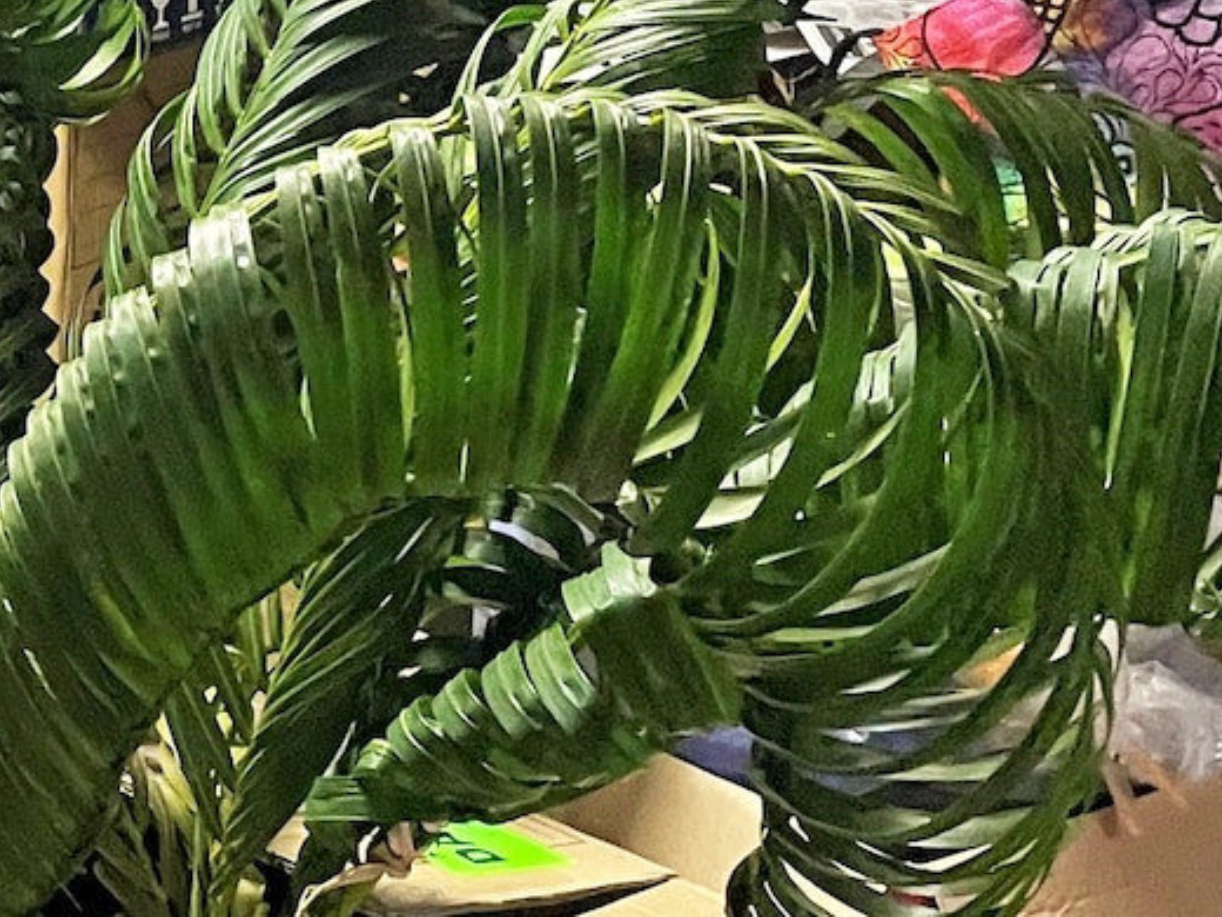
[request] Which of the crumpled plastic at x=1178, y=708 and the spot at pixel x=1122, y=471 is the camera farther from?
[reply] The crumpled plastic at x=1178, y=708 sits farther back.
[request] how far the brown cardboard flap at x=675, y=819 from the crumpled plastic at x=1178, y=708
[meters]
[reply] The distance is about 0.471 meters.
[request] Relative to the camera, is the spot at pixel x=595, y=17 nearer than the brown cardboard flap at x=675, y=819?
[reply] Yes
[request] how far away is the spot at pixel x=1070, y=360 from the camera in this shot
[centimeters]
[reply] Close to 216.8 centimeters.
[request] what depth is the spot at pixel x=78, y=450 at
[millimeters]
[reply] 2187 millimeters.
